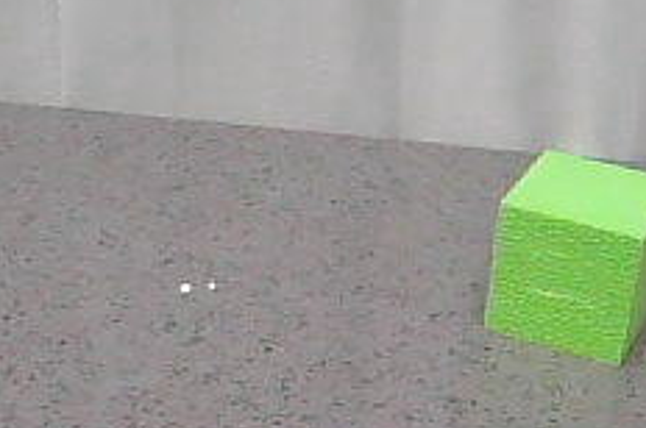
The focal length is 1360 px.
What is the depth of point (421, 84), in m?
0.729
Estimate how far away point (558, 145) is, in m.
0.740
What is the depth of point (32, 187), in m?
0.662
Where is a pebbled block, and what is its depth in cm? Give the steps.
Pixel: (583, 232)
Opposite edges: (556, 347), (600, 163)
Size in the image = sqrt((600 - 556)^2 + (347 - 163)^2) = 189 px
Real size: about 8.1 cm
Depth = focal length * real size / size in the image = 1360 * 8.1 / 189 = 58.3 cm
